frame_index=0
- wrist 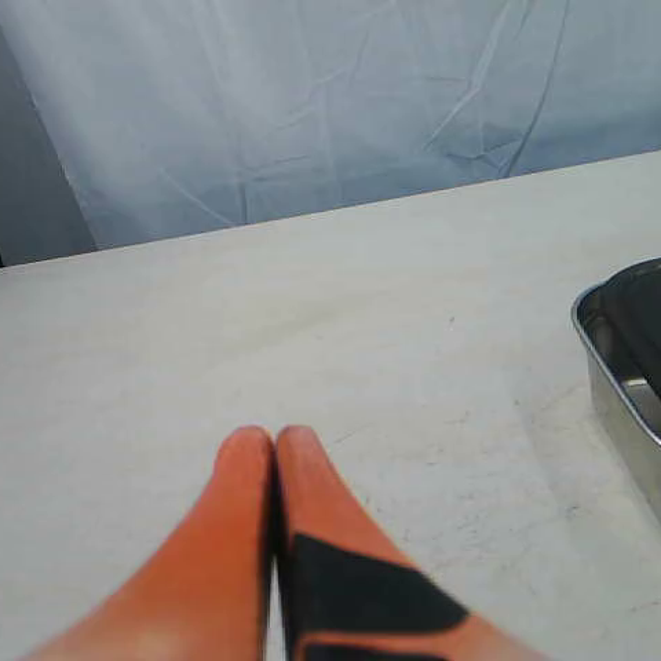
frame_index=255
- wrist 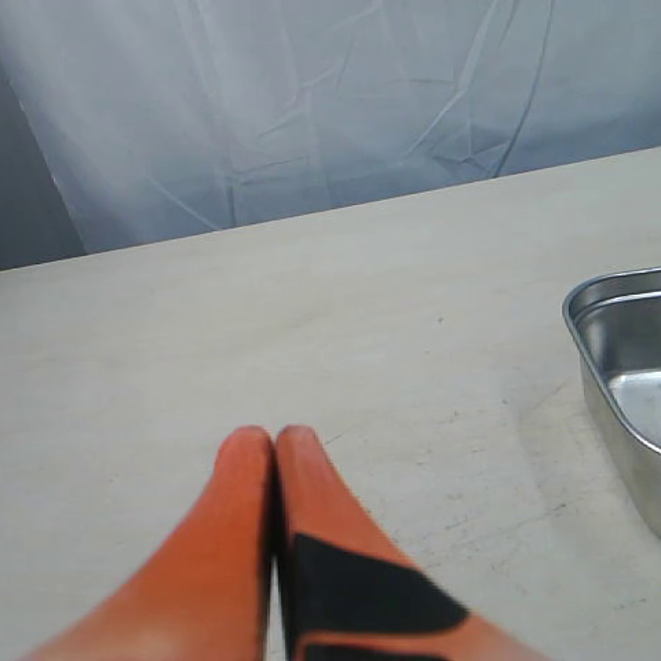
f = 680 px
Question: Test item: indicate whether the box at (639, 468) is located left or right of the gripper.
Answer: To grasp the box at (639, 468), the jaws have to slide right.

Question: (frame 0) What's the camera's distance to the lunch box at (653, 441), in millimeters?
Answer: Relative to the camera, the lunch box at (653, 441) sits at a depth of 280mm.

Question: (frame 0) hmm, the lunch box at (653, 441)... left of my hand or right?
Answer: Aligning the TCP with the lunch box at (653, 441) requires a shift to the right.

